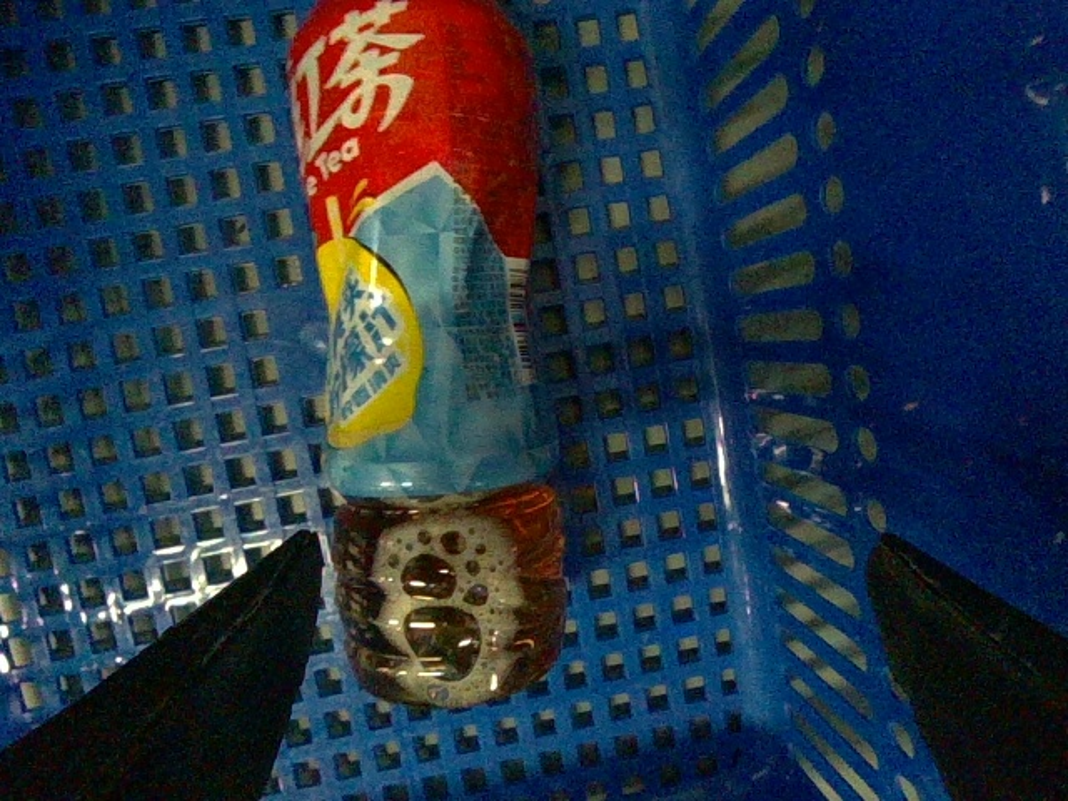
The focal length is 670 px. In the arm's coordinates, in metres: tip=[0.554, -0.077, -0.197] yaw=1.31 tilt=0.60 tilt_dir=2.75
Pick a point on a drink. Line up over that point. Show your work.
Drink: pixel (413, 92)
Going straight down, the gripper lands at: (541, 516)
Offset right in the image ~ -0.033 m
Offset up in the image ~ 0.095 m
Image right, in the arm's axes = (cos(yaw), sin(yaw)) = (cos(1.31), sin(1.31)) = (0.258, 0.966)
Image up, in the arm's axes = (-sin(yaw), cos(yaw)) = (-0.966, 0.258)
Move = offset right * image right + offset up * image up = -0.033 * (0.258, 0.966) + 0.095 * (-0.966, 0.258) = (-0.100, -0.007) m
New position = tip + move = (0.554, -0.077) + (-0.100, -0.007) = (0.454, -0.084) m
Distance to move = sqrt((-0.100)**2 + (-0.007)**2) = 0.100 m
Already lined up (within 0.02 m)? 0.100 >= 0.02, so no
